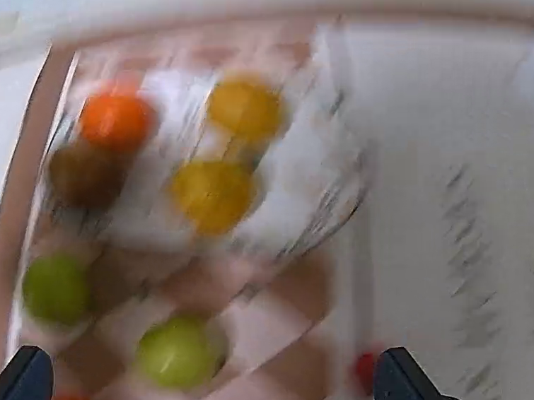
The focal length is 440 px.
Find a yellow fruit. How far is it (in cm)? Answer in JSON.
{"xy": [212, 193], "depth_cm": 29.4}
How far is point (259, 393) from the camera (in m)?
0.297
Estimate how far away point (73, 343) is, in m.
0.340
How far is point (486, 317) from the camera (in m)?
0.277
